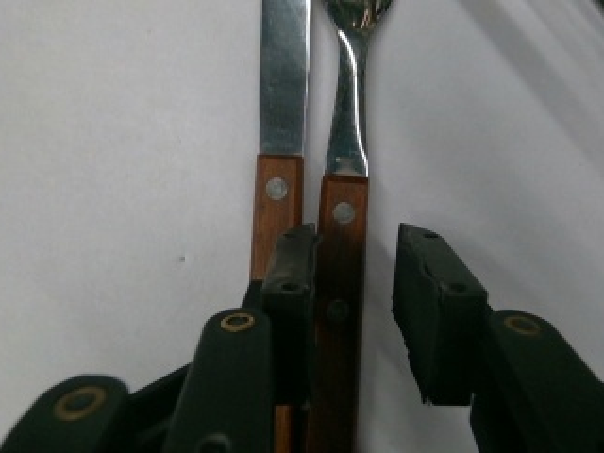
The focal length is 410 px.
dist the fork at pixel [344, 248] to the knife at pixel [280, 180], in inches?
Approximately 1.2 inches.
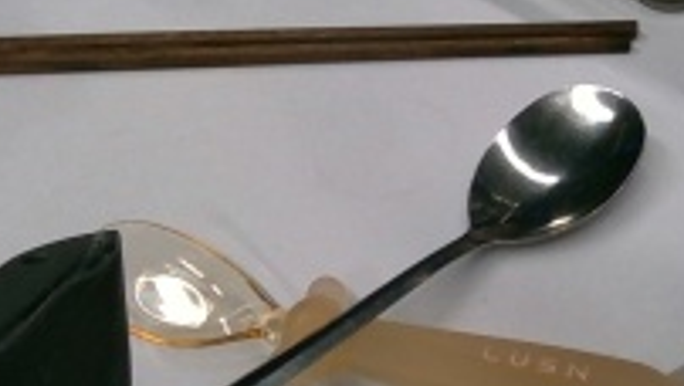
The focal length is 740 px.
dist the metal spoon at pixel [445, 252] to the spot at pixel [509, 147], in inches?
Approximately 1.4 inches.
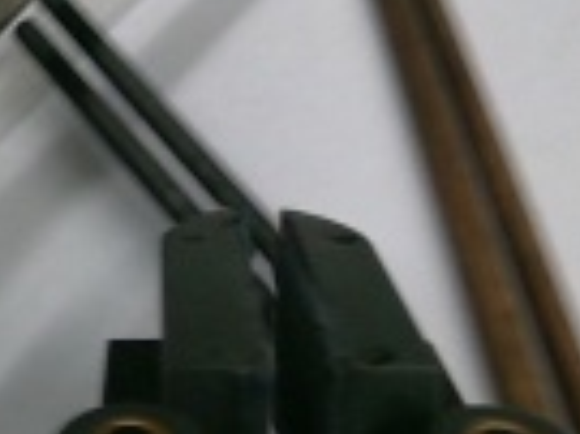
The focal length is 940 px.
dist the spot at pixel [509, 302] to the brown chopsticks at pixel [457, 126], in inches?
Approximately 1.2 inches.
